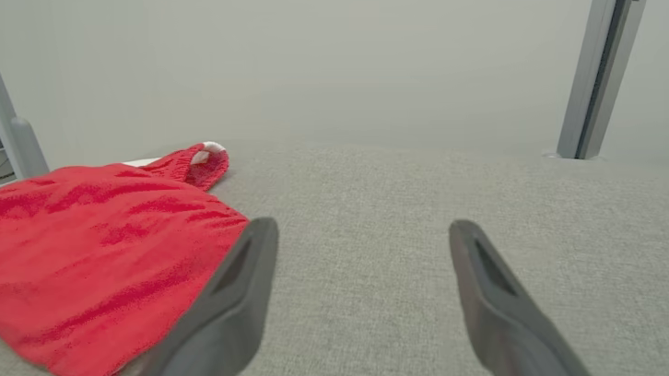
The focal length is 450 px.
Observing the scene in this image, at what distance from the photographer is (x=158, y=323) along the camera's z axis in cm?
23.0

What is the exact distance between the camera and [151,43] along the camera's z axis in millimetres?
770

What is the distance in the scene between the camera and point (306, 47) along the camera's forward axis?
70.5cm

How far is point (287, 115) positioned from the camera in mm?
772

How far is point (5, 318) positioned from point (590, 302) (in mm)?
315

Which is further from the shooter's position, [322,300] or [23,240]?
[23,240]

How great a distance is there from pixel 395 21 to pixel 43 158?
771 mm

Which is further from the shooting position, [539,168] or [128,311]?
[539,168]

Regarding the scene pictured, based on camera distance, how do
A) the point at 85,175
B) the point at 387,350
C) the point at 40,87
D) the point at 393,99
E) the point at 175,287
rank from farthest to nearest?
the point at 40,87 > the point at 393,99 > the point at 85,175 > the point at 175,287 > the point at 387,350

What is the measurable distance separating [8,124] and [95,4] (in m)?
0.37

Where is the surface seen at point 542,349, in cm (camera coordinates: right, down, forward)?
(3.3, 2.6, 6.8)

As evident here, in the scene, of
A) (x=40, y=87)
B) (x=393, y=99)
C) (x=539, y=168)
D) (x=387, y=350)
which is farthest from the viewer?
(x=40, y=87)

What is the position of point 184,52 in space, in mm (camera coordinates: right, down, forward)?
(-243, -222, 762)

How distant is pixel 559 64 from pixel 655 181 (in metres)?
0.32

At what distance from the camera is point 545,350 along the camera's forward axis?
6.8cm

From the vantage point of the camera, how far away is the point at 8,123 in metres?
0.94

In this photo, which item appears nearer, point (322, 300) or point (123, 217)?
point (322, 300)

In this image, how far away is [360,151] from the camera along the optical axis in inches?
17.62

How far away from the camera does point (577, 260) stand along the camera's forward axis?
0.869 ft

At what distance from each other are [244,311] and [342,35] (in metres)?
0.65

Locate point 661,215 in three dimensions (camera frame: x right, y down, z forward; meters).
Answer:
(0.239, 0.020, 0.305)

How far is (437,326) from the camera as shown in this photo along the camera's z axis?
23.0 centimetres

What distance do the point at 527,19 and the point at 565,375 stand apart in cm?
64.4
